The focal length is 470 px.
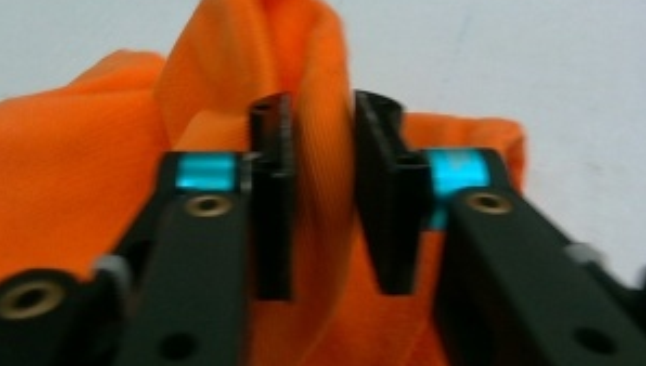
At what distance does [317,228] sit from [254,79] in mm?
44

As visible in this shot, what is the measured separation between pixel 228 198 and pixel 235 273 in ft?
0.06

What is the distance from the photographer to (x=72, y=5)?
0.30 m

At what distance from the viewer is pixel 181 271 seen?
5.9 cm

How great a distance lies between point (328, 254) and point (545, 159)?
12.5cm

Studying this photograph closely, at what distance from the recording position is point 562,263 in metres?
0.07

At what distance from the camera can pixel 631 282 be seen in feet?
0.51

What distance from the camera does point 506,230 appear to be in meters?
0.07

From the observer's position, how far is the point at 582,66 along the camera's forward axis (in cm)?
22.0

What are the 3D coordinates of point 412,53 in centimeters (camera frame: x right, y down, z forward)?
(4.4, -6.5, 23.5)

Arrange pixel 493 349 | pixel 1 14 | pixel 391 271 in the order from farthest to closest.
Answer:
pixel 1 14
pixel 391 271
pixel 493 349

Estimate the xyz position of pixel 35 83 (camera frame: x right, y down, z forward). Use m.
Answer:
(-0.160, -0.055, 0.246)

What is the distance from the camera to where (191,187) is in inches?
3.14

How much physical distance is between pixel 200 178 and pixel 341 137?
0.04 meters

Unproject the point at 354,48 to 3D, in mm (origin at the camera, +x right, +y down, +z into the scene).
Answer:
(16, -69, 241)

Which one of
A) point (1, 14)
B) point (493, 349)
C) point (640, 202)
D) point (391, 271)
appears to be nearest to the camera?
point (493, 349)

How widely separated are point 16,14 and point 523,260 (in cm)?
35.5

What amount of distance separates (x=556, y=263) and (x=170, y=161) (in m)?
0.06

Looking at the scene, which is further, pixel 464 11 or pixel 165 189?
pixel 464 11

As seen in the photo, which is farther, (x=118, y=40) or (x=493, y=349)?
(x=118, y=40)

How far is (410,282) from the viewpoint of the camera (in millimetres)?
92

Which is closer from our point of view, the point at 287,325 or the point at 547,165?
the point at 287,325

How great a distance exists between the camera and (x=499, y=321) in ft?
0.20
